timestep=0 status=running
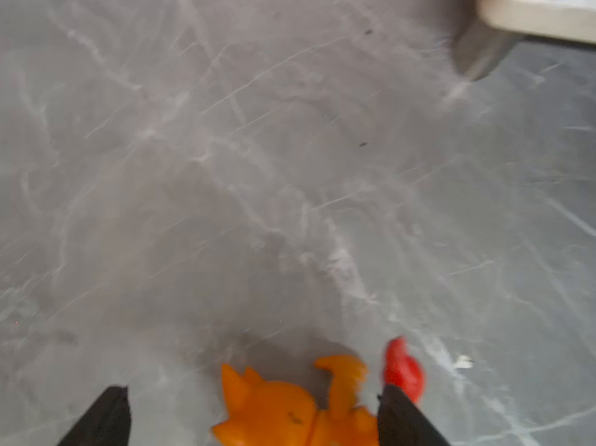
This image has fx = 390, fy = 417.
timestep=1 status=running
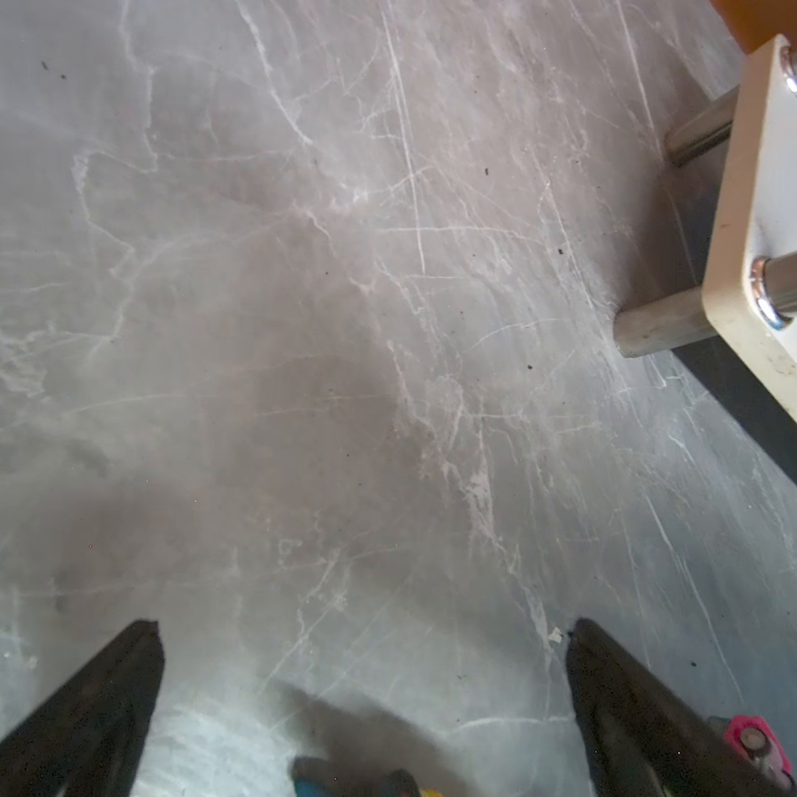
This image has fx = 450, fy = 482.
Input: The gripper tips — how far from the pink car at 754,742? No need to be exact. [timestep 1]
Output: 22 centimeters
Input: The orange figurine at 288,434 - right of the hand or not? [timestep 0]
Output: yes
